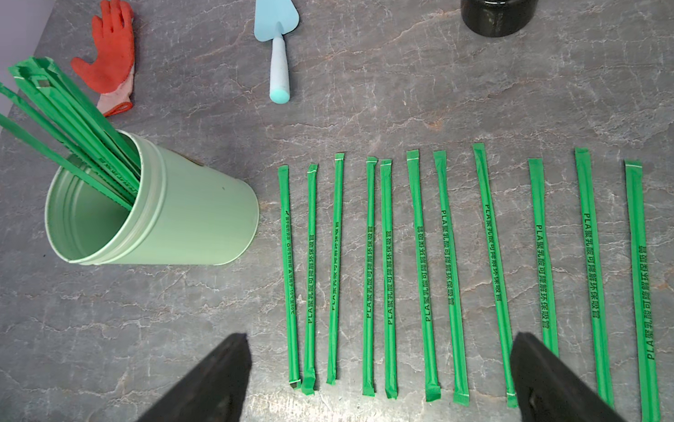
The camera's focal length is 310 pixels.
Depth of the pale mint-green cup located at 194,221 from the viewer in cm?
Answer: 32.8
Distance from camera to the red glove located at 112,46 minus distance to the light blue trowel located at 276,42: what is it in cm?
Answer: 12.6
how about the point at 176,245, is it farther than 10 centimetres from the camera
Reply YES or NO.
Answer: YES.
Check whether the distance from the camera to the point at 574,377 exceeds 10 centimetres. Reply YES or NO.
Answer: NO.
